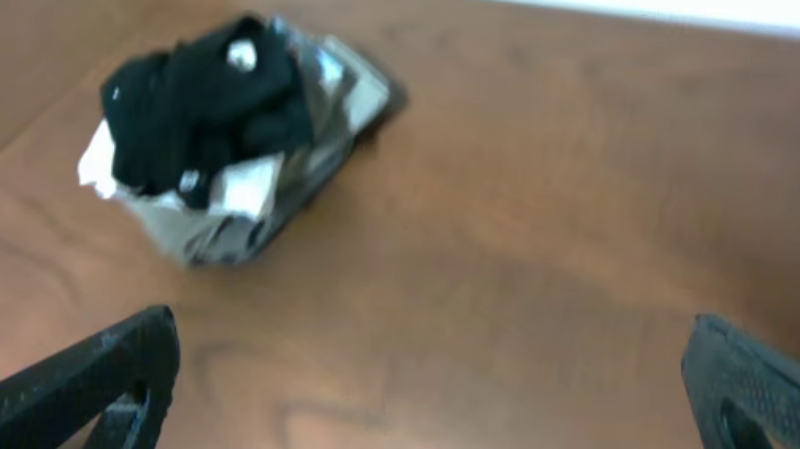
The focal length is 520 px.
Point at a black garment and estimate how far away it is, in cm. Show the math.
Pixel: (202, 116)
Edge pixels: (115, 154), (300, 83)
Apparent size = sqrt((300 - 115)**2 + (154 - 83)**2) = 198 px
Real size ~ 19.6 cm
Distance = focal length * real size / apparent size = 520 * 19.6 / 198 = 51.5 cm
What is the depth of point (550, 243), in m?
0.477
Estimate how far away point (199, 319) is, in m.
0.529
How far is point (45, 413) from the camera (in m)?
0.064
